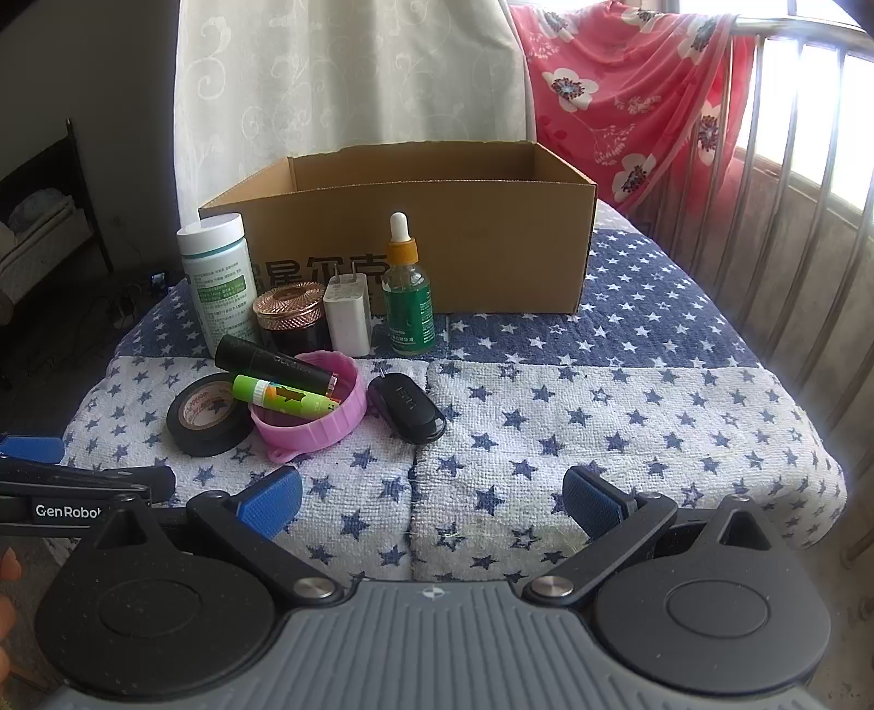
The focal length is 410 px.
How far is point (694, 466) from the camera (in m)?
0.198
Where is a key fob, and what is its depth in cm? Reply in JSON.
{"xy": [407, 407], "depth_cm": 22.4}
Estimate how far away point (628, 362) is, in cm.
27.5
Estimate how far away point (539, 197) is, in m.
0.262
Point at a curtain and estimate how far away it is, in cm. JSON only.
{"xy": [339, 77], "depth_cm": 81.1}
